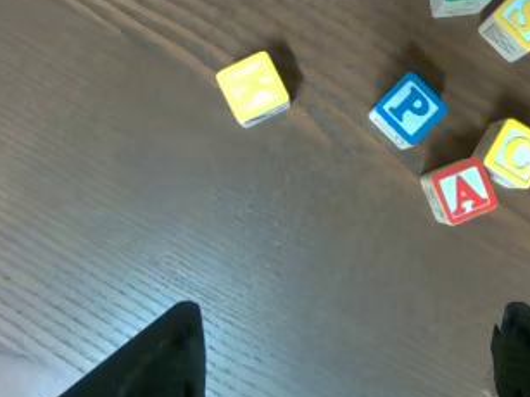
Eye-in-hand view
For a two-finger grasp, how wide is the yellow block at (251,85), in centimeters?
3.0
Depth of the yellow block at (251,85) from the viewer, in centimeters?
30.1
